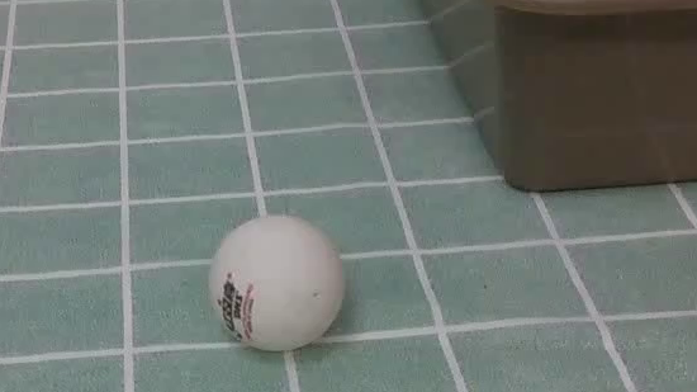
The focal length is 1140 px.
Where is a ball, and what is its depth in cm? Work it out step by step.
Position in the image: (274, 269)
Edge pixels: (209, 283), (344, 283)
Apparent size = 344 - 209 = 135 px
Physical size ~ 3.8 cm
Distance from the camera = focal length * physical size / apparent size = 1140 * 3.8 / 135 = 32.1 cm
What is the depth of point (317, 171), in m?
0.413
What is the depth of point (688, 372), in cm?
33.4
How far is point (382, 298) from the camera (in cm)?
35.9
